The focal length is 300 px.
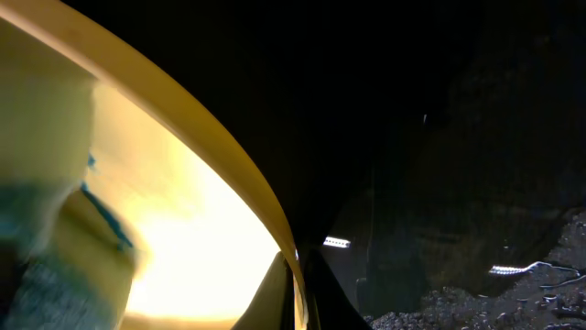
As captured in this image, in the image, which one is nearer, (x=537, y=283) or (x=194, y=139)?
(x=194, y=139)

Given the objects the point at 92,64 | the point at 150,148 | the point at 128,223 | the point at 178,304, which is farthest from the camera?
the point at 178,304

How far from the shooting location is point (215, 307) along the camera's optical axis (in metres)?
0.138

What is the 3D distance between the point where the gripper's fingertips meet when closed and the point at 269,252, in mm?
11

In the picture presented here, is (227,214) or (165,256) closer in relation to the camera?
(227,214)

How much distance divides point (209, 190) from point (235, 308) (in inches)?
2.69

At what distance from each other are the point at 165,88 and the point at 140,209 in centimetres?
6.5

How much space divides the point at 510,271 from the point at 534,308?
25 millimetres

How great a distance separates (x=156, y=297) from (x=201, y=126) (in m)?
0.112

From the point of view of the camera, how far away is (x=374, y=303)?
0.400 ft

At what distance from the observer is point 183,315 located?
14.8cm

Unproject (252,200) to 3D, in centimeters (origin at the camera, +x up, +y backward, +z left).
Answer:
(-0.8, -6.9, 0.9)

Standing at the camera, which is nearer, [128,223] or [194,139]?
[194,139]

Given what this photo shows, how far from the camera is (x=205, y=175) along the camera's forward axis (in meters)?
0.091

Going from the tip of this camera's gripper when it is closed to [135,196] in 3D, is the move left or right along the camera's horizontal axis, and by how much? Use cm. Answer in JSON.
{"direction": "left", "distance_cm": 5.5}

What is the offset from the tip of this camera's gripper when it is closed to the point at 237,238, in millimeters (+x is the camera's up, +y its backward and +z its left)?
(9, -9, 18)

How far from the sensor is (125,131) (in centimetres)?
8.8

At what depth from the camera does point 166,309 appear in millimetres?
144

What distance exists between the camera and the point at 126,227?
0.381 feet

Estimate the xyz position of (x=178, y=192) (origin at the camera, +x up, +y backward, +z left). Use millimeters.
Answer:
(-10, -100, 38)

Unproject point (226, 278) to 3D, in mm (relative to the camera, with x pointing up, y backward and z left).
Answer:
(-47, -121, 26)

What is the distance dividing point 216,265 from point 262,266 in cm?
2.1

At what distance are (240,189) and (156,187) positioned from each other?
49mm

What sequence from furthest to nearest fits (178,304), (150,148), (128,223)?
(178,304), (128,223), (150,148)

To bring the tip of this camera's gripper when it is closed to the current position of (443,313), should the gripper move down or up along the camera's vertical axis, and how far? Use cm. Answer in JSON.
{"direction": "down", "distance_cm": 2.5}

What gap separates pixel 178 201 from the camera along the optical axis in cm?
10.3

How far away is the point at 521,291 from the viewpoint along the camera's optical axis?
10.1cm
